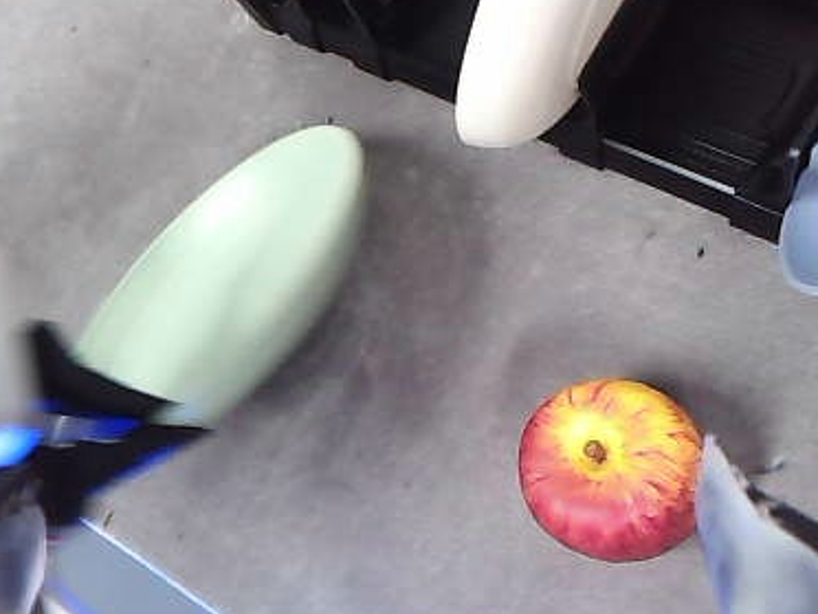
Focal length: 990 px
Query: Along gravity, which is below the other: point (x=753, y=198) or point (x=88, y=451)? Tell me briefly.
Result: It's point (x=753, y=198).
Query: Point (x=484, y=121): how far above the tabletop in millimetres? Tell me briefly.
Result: It's 117 mm up.
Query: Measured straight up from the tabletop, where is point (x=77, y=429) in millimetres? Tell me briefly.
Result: It's 166 mm up.
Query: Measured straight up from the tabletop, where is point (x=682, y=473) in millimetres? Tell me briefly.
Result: Its height is 58 mm.
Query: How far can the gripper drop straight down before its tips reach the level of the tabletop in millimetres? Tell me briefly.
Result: I'd estimate 317 mm.
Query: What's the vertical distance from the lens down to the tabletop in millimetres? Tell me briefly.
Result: It's 441 mm up.
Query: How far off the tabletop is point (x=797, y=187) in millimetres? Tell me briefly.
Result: It's 25 mm up.
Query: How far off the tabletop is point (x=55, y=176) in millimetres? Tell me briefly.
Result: Its height is 0 mm.
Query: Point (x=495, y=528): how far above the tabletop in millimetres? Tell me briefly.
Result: Its height is 0 mm.
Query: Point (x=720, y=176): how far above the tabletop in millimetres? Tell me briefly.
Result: It's 17 mm up.
